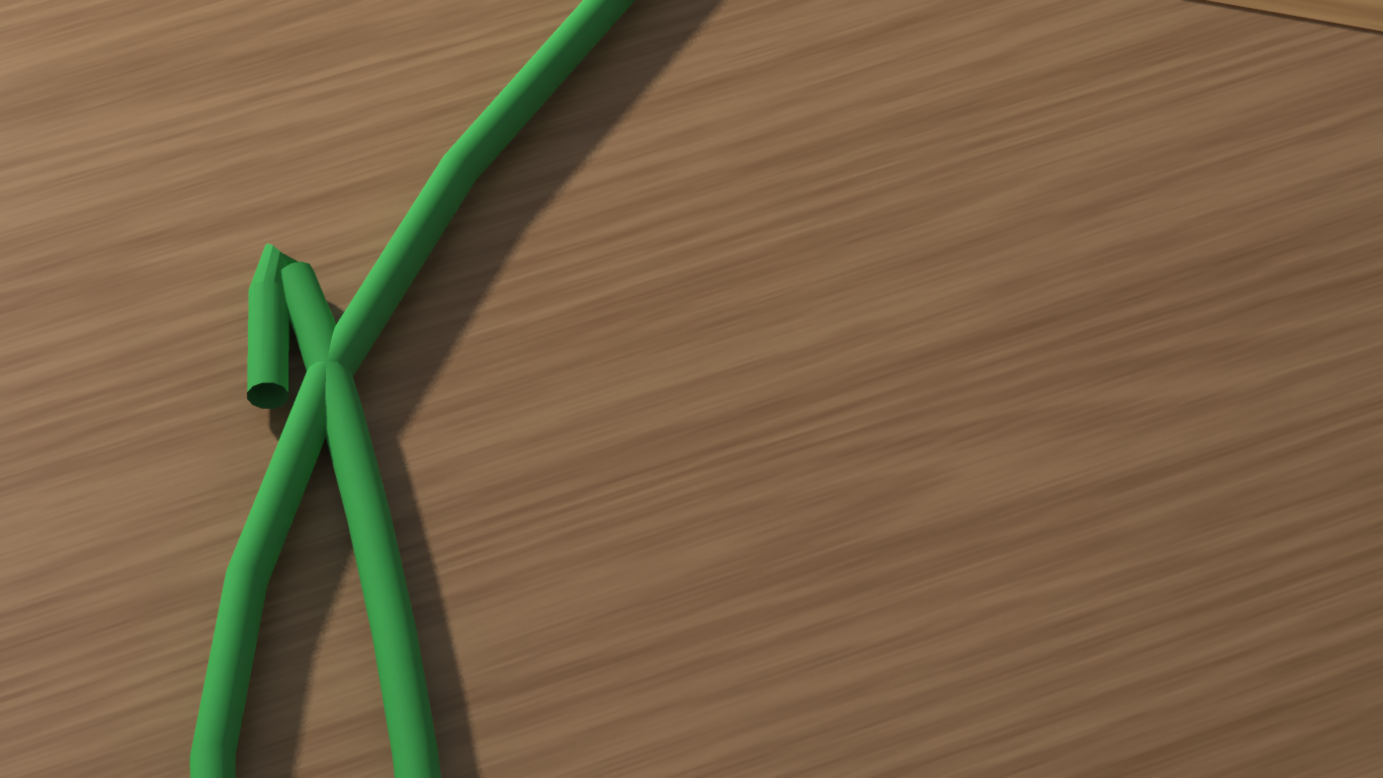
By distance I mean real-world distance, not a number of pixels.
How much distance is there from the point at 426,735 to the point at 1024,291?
0.110 meters

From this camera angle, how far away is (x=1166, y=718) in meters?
0.463

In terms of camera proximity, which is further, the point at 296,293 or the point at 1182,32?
the point at 1182,32

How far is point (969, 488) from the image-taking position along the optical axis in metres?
0.487

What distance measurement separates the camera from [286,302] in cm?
50.7

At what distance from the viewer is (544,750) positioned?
46.4 centimetres

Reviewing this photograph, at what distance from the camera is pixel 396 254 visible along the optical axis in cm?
51.0

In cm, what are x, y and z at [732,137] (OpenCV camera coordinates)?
(0.6, -3.6, 53.0)

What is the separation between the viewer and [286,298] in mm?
507

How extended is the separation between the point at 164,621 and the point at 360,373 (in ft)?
0.156

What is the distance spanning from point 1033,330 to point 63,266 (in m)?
0.137

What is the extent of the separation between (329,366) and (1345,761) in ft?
0.477

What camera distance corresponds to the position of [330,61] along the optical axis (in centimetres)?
54.4

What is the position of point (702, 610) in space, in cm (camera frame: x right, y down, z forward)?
(0.1, 2.9, 47.6)

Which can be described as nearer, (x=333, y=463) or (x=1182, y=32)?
(x=333, y=463)

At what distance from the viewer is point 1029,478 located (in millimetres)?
488

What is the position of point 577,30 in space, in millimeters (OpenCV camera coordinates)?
(-17, -53, 537)

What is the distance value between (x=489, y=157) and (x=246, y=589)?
0.271 ft

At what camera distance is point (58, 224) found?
0.525 meters

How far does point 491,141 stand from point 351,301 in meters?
0.035
